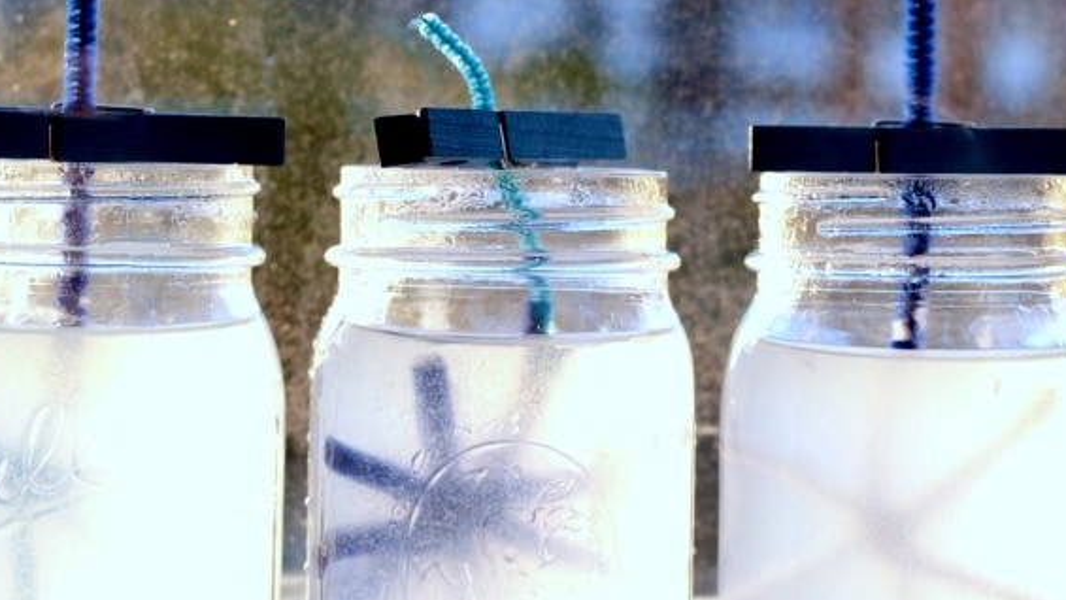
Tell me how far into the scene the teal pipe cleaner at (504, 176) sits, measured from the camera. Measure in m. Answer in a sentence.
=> The teal pipe cleaner at (504, 176) appears at a camera distance of 0.66 m.
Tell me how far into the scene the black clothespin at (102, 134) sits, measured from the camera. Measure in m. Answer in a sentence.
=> The black clothespin at (102, 134) appears at a camera distance of 0.64 m.
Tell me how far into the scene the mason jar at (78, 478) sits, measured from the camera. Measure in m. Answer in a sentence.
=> The mason jar at (78, 478) appears at a camera distance of 0.64 m.
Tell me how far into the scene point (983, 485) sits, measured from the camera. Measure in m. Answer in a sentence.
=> Point (983, 485) appears at a camera distance of 0.66 m.
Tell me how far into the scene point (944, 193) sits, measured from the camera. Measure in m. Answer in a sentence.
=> Point (944, 193) appears at a camera distance of 0.67 m.
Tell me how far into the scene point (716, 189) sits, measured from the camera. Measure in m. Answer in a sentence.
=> Point (716, 189) appears at a camera distance of 0.78 m.
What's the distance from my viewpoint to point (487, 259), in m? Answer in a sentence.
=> The z-distance from the camera to point (487, 259) is 0.66 m.
